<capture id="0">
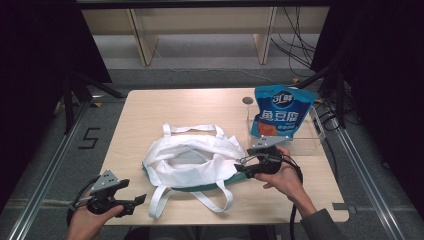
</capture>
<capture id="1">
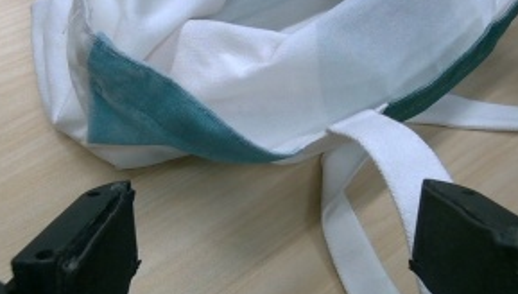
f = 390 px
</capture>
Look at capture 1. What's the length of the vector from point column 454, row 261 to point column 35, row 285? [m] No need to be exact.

approx. 0.08 meters

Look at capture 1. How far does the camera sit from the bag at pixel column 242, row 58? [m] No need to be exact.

approx. 0.19 meters

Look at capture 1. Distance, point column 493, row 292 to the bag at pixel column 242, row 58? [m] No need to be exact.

approx. 0.14 meters

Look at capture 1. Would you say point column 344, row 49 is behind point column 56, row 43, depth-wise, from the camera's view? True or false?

false

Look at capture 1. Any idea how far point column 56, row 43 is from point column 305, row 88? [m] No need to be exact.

approx. 0.15 meters

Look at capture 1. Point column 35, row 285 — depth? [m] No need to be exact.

approx. 0.06 meters

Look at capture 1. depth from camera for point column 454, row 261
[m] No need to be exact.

approx. 0.08 meters

